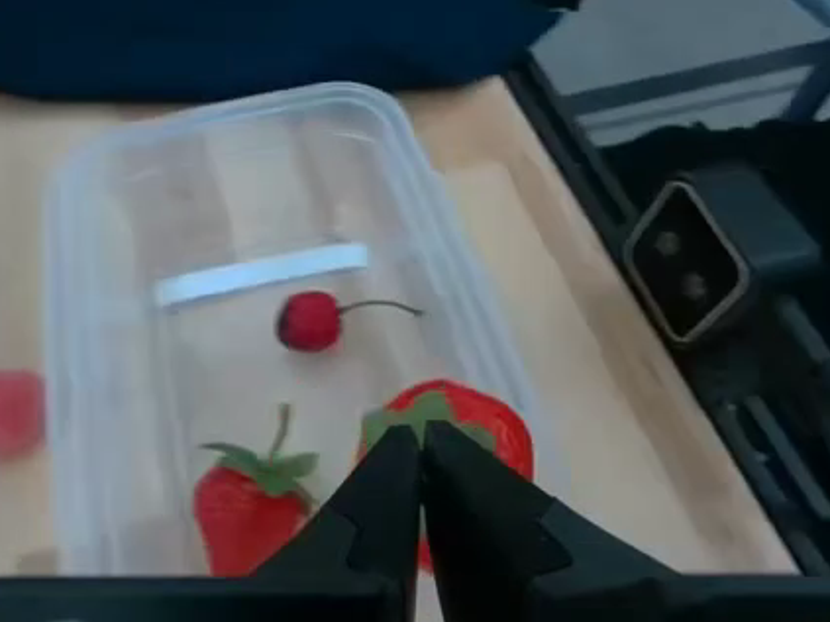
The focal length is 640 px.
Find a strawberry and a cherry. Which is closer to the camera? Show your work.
Strawberry: at (238, 515), depth ≈ 18.5 cm
Cherry: at (309, 322), depth ≈ 22.0 cm
Comparison: 18.5 < 22.0
Closer: strawberry
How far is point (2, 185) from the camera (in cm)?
27.6
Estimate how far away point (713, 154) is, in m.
0.278
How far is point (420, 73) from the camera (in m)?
0.291
